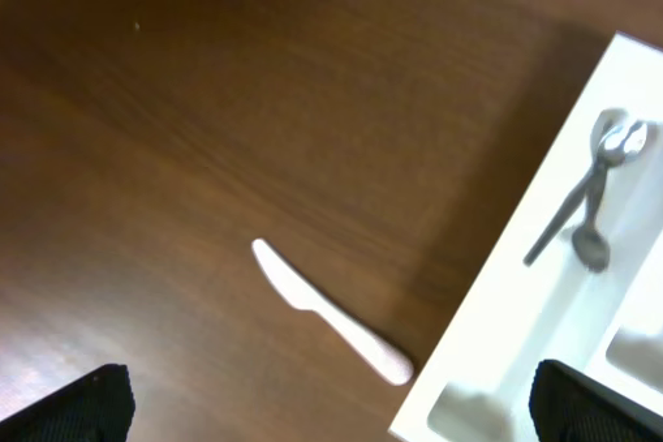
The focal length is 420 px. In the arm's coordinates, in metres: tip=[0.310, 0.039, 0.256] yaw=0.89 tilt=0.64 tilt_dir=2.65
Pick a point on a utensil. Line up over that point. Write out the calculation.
Utensil: at (302, 297)
Where the gripper would land: (375, 328)
Error right in the picture ≈ -0.064 m
Error up in the picture ≈ 0.025 m
Picture right, in the arm's axes = (cos(yaw), sin(yaw)) = (cos(0.89), sin(0.89)) = (0.629, 0.777)
Picture up, in the arm's axes = (-sin(yaw), cos(yaw)) = (-0.777, 0.629)
Move = error right × picture right + error up × picture up = -0.064 × (0.629, 0.777) + 0.025 × (-0.777, 0.629) = (-0.060, -0.034) m
Target = tip + move = (0.310, 0.039) + (-0.060, -0.034) = (0.250, 0.005) m
Distance to move = √((-0.060)² + (-0.034)²) = 0.069 m
Lined up already (within 0.02 m)? 0.069 ≥ 0.02, so no
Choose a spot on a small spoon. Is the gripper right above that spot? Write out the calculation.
Small spoon: at (621, 145)
Where the gripper would land: (375, 328)
Error right in the picture ≈ 0.202 m
Error up in the picture ≈ 0.151 m
Picture right, in the arm's axes = (cos(yaw), sin(yaw)) = (cos(0.89), sin(0.89)) = (0.629, 0.777)
Picture up, in the arm's axes = (-sin(yaw), cos(yaw)) = (-0.777, 0.629)
Move = error right × picture right + error up × picture up = 0.202 × (0.629, 0.777) + 0.151 × (-0.777, 0.629) = (0.010, 0.252) m
Target = tip + move = (0.310, 0.039) + (0.010, 0.252) = (0.320, 0.291) m
Distance to move = √(0.010² + 0.252²) = 0.252 m
Lined up (within 0.02 m)? 0.252 ≥ 0.02, so no
